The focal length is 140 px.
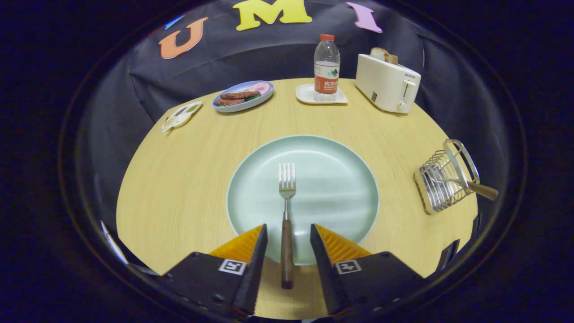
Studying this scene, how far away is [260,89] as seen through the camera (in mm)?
427

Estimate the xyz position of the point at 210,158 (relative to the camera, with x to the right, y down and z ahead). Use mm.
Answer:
(-166, -14, 266)

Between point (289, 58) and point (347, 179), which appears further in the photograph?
point (289, 58)

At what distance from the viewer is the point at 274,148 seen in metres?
0.239

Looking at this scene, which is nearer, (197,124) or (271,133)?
(271,133)

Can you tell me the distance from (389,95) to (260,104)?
1.198 feet

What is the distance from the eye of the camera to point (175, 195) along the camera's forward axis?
21.4 cm

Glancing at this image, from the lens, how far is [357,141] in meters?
0.263

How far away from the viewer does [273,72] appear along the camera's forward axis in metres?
0.553

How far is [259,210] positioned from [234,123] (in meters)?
0.265

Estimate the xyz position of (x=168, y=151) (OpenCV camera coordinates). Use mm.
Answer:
(-359, -44, 306)

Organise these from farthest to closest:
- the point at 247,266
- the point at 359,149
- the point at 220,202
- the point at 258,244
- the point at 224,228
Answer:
the point at 359,149 > the point at 220,202 > the point at 224,228 > the point at 258,244 > the point at 247,266

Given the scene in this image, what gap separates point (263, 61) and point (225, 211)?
2.305ft

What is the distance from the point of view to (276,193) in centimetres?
20.4

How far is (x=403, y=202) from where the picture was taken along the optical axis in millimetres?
172

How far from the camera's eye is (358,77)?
36.7 centimetres

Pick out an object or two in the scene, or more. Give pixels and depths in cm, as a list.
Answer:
- plate (340, 189): 19.8 cm
- desk (179, 180): 23.7 cm

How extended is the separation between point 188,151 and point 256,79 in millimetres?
533
